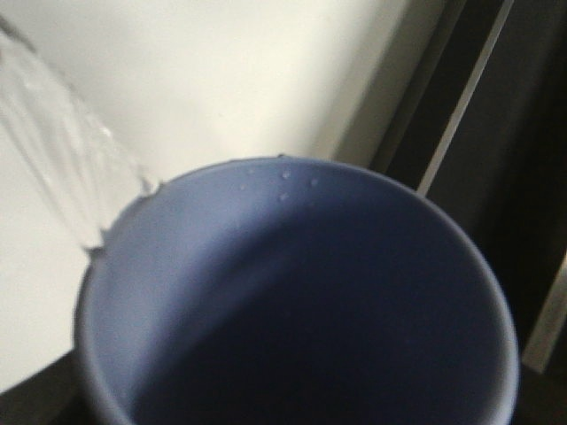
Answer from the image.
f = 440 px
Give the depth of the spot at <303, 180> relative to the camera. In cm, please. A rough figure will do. Roughly 12 cm.
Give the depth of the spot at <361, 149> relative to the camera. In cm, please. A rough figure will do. Roughly 33 cm.
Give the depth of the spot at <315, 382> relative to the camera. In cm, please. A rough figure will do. Roughly 14 cm.
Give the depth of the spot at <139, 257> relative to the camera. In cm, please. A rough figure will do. Roughly 10 cm.
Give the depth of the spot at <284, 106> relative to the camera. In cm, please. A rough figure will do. Roughly 33 cm.
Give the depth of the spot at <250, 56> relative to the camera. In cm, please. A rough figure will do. Roughly 33 cm.
